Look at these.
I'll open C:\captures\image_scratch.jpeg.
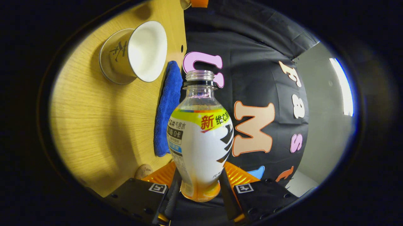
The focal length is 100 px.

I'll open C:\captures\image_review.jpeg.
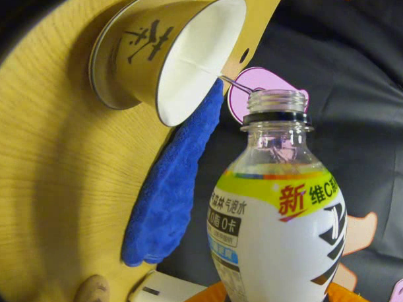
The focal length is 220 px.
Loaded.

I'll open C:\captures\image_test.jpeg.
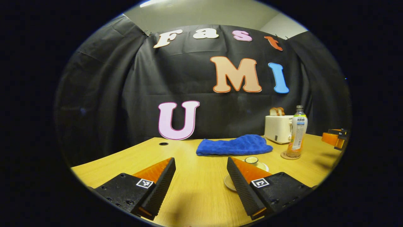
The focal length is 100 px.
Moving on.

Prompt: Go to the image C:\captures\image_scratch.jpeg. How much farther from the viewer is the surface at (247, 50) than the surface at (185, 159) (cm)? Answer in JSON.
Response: {"estimate_cm": 60.5}

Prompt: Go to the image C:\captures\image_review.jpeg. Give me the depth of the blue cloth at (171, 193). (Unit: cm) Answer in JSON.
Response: {"estimate_cm": 55.9}

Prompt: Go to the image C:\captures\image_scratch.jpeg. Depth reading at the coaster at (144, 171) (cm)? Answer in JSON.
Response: {"estimate_cm": 28.7}

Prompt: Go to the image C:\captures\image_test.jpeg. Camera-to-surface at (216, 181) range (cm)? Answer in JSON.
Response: {"estimate_cm": 20.2}

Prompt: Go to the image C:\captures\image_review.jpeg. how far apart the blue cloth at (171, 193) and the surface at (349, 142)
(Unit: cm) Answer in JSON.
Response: {"estimate_cm": 72.1}

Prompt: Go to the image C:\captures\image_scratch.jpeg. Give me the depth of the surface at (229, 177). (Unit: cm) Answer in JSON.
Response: {"estimate_cm": 9.0}

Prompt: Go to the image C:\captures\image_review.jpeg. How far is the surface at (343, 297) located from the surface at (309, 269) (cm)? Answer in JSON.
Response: {"estimate_cm": 5.2}

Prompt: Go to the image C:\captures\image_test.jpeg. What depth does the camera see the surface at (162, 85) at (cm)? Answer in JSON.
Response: {"estimate_cm": 70.9}

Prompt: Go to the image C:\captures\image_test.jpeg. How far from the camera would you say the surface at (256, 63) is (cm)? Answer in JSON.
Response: {"estimate_cm": 64.9}

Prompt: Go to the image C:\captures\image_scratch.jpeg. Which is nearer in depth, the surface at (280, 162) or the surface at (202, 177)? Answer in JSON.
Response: {"estimate": "surface at (202, 177)"}

